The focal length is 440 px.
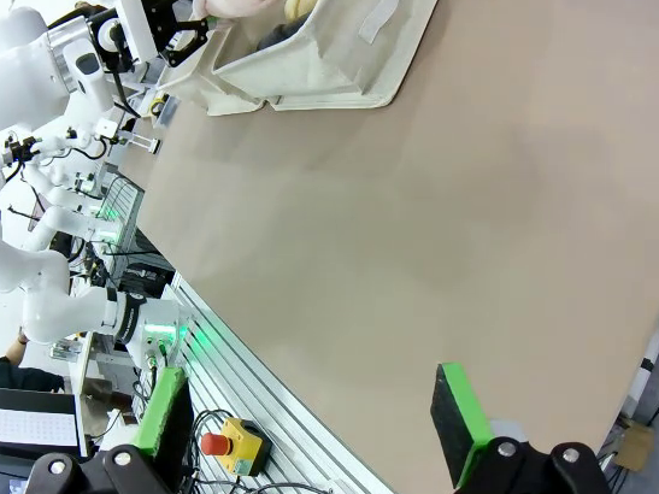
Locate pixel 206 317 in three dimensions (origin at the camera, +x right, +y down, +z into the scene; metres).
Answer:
(-0.280, 0.160, 0.963)

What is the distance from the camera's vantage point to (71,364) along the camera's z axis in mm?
2243

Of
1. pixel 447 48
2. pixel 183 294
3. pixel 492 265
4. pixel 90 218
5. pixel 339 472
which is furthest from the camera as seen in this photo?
pixel 90 218

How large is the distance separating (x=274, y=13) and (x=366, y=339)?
51.6cm

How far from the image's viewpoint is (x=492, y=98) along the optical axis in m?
0.356

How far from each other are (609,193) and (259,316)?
0.408 metres

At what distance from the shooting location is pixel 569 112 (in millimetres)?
295

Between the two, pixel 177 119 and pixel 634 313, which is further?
pixel 177 119

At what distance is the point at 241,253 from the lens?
60.9 cm

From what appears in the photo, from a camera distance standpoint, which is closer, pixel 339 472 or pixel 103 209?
pixel 339 472

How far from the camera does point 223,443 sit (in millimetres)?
638

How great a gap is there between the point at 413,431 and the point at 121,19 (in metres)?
0.475

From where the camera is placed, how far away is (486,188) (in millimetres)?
338

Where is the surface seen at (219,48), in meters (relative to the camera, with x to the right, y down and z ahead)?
(-0.161, -0.298, 0.595)

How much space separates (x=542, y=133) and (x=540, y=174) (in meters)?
0.036

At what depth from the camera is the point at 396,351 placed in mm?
359

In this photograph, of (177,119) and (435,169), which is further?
(177,119)

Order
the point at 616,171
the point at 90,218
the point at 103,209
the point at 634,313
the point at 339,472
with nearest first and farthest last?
the point at 634,313, the point at 616,171, the point at 339,472, the point at 90,218, the point at 103,209

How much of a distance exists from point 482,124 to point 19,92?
487mm

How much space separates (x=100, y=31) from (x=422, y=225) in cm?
38.9

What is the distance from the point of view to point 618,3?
0.272 metres

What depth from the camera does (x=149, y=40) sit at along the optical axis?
15.55 inches

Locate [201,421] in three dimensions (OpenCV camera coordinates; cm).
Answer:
(-26.7, 36.4, 84.1)
